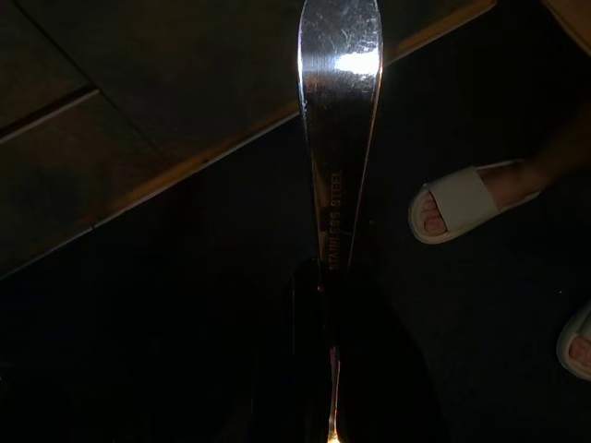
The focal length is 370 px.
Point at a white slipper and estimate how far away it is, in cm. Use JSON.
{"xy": [464, 200], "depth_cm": 65.7}
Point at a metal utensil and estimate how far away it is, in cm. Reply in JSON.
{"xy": [339, 45], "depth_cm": 7.3}
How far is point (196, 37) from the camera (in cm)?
44.3
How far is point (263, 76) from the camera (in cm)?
57.8
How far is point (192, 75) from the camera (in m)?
0.495
